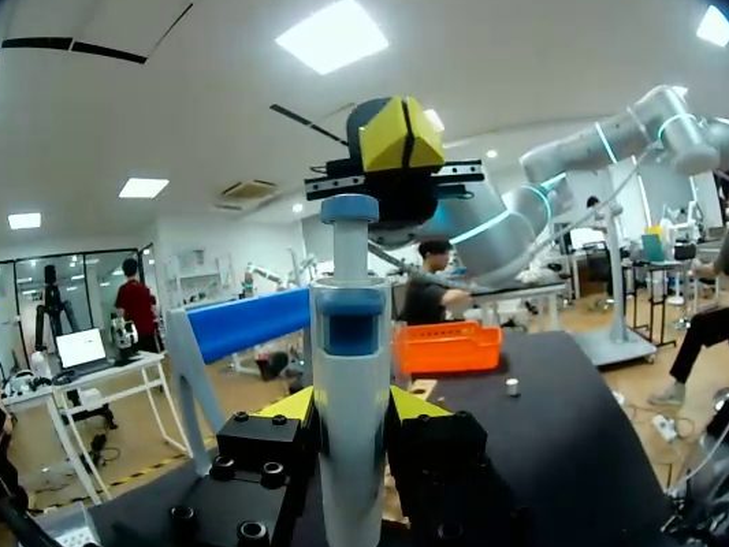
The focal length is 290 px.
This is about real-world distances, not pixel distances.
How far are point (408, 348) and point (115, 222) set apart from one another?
5.318 meters

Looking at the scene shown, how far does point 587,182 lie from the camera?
4151 mm

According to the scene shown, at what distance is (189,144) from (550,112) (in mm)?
4358

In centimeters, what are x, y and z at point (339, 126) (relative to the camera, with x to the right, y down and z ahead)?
(-25.2, -161.5, 289.4)

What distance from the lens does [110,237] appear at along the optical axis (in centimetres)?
400.3

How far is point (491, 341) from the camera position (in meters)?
0.730

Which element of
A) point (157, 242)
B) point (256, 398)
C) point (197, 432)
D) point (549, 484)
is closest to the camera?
point (549, 484)

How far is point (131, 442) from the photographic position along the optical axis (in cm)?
146.8

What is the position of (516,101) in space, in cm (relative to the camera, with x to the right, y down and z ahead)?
(178.9, -199.8, 261.5)

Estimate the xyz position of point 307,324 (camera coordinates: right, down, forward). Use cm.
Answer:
(-9.5, 8.5, 47.2)

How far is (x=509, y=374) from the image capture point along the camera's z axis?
0.566m

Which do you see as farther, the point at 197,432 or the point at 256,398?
the point at 256,398

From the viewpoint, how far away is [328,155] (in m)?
3.629

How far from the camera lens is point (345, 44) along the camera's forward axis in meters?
1.539

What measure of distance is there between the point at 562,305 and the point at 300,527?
4777mm

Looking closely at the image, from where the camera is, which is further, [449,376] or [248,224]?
[248,224]

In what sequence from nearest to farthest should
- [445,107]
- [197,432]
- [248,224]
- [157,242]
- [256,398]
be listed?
[197,432] < [256,398] < [445,107] < [157,242] < [248,224]

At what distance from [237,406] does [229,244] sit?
361.9 centimetres

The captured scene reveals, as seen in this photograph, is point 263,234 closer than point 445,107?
No

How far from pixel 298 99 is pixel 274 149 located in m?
1.004

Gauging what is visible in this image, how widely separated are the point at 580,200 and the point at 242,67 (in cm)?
563.7

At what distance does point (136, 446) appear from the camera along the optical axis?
4.674 ft

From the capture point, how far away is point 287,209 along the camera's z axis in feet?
17.976
